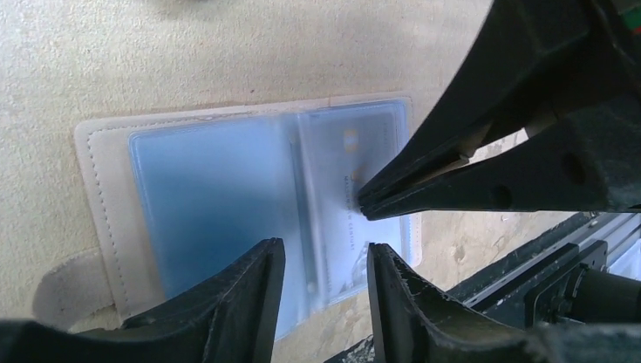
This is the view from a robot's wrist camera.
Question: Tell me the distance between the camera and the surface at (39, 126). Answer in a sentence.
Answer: The surface at (39, 126) appears at a camera distance of 118 millimeters.

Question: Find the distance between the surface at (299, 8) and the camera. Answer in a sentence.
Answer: Judging by eye, the surface at (299, 8) is 164 millimeters from the camera.

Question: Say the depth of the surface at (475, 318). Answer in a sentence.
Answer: The surface at (475, 318) has a depth from the camera of 73 millimeters.

